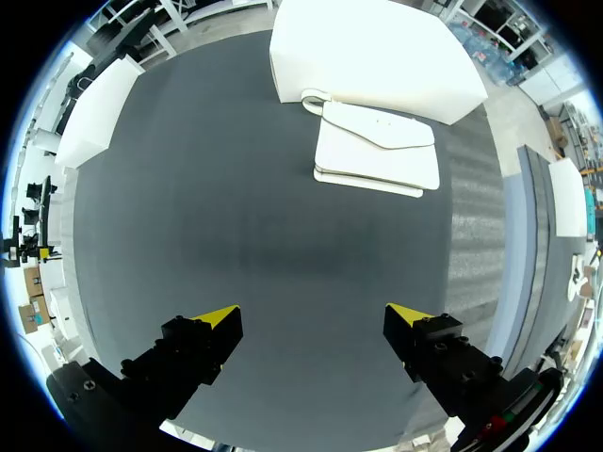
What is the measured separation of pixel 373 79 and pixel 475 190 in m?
0.31

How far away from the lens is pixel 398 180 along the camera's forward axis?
260 mm

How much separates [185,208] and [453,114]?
580mm

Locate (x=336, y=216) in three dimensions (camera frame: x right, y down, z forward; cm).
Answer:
(4.1, -2.8, 32.2)

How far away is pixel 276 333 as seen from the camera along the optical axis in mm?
320

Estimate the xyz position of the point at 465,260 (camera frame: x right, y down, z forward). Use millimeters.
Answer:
(320, 56, 321)

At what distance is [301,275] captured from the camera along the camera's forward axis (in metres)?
0.32

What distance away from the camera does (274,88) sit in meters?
0.32

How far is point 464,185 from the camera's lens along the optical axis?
1.056 ft

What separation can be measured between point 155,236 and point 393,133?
48.1 cm

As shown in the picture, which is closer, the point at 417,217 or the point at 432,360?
the point at 432,360

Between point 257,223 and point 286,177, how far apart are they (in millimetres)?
91

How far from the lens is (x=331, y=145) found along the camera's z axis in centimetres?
26.0

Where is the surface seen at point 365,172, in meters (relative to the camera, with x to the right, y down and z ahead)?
(0.073, -0.084, 0.259)

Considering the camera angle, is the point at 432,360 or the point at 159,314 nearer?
the point at 432,360

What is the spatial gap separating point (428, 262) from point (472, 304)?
0.18 m

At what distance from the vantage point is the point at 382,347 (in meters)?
0.32

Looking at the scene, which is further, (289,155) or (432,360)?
(289,155)

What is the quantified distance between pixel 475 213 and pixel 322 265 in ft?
1.14

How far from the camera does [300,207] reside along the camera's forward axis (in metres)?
0.32

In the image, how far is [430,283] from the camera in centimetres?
32.1
